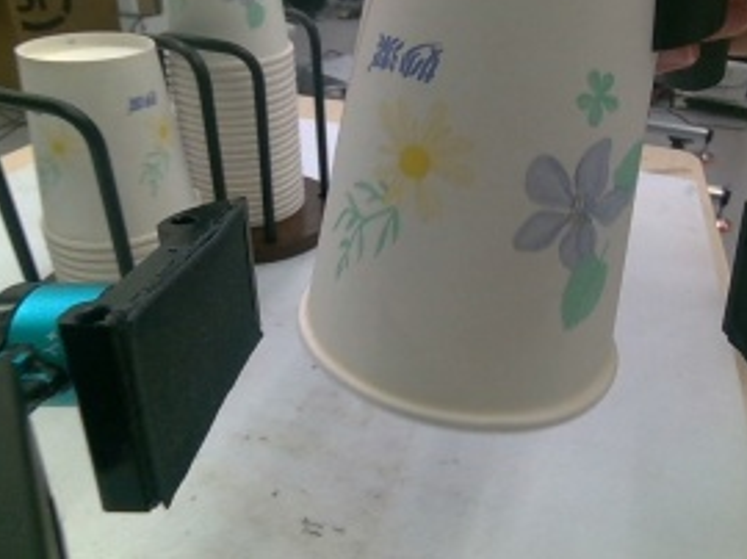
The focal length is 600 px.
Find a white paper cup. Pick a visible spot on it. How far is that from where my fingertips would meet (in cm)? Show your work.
Where the fingertips would meet: pixel (488, 266), depth ≈ 11.4 cm
White paper cup: pixel (460, 308), depth ≈ 10.3 cm
Forward = object depth − fingertip depth = 10.3 − 11.4 = -1.1 cm
Right of the fingertips ≈ -0.6 cm
Down from the fingertips ≈ 0.6 cm
Straight-line distance = √(forward² + right² + down²) = √((-1.1)² + (-0.6)² + 0.6²) = 1.4 cm
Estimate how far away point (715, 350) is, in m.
0.312
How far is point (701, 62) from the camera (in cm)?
20.7
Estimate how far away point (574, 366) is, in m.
0.110
